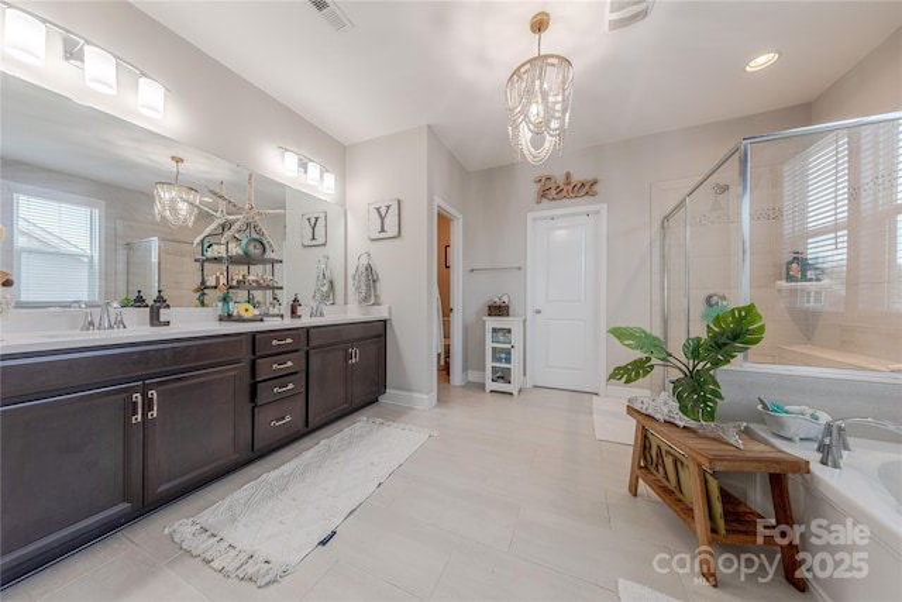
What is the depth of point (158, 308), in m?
1.67
